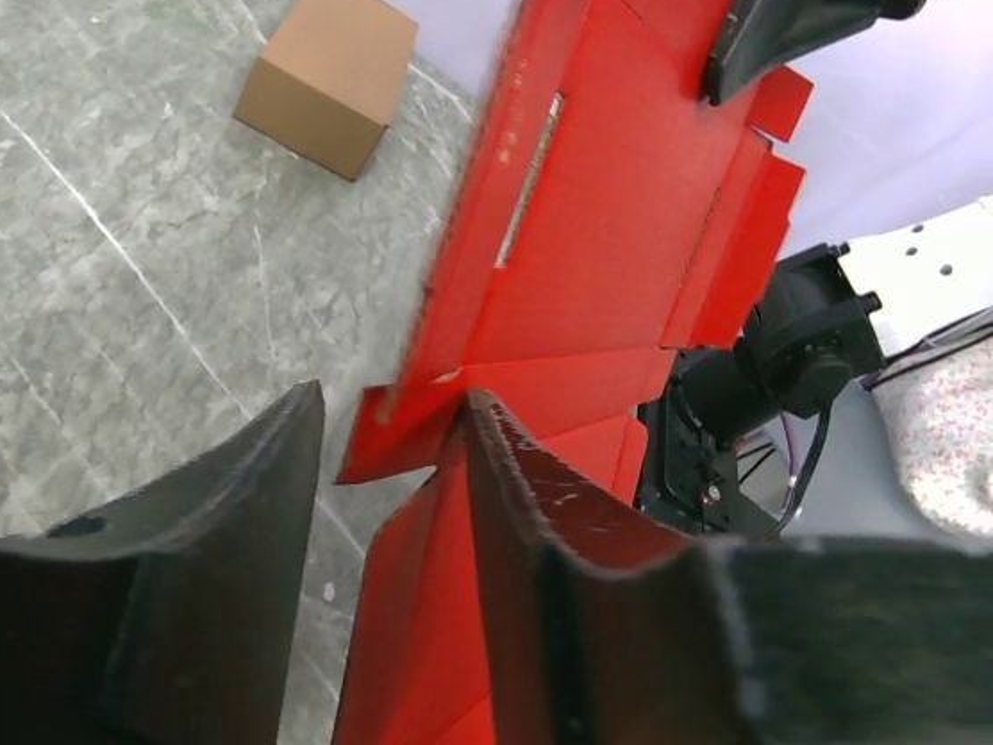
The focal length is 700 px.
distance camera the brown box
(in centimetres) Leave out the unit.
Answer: 44.8
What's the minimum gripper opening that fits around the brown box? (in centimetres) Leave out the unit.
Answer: 9.2
